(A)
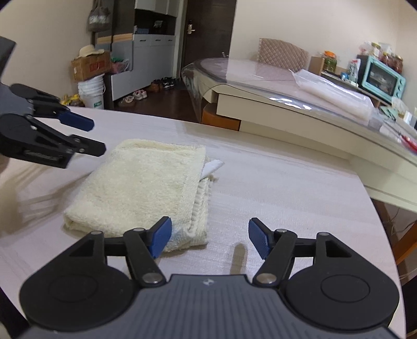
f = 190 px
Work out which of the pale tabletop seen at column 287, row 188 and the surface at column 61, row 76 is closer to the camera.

Should be the pale tabletop seen at column 287, row 188.

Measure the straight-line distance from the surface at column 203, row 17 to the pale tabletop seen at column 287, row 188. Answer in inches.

roughly 138.3 inches

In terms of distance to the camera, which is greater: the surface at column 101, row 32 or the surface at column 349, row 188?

The surface at column 101, row 32 is the more distant one.

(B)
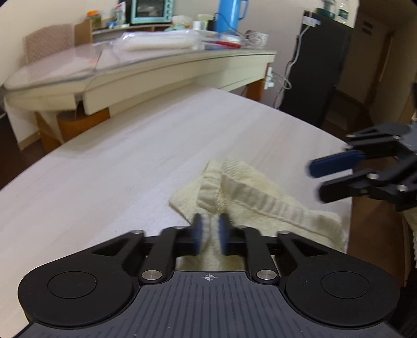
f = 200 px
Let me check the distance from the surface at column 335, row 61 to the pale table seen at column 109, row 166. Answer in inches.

Straight line: 43.8 inches.

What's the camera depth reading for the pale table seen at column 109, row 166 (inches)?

Around 8.6 inches.

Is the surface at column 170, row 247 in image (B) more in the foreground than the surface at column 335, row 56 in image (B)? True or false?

true

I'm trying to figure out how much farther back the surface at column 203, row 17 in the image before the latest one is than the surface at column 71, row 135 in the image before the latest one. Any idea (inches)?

By about 90.2 inches.

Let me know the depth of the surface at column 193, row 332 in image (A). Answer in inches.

About 1.4 inches.

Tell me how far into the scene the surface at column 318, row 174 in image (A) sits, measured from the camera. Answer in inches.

Roughly 10.9 inches from the viewpoint.

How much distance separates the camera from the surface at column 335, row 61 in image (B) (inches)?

29.5 inches from the camera.

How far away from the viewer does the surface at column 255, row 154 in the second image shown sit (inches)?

I'd estimate 10.3 inches.

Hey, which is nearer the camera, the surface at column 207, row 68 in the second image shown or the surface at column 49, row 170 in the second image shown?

Pretty sure it's the surface at column 49, row 170 in the second image shown.

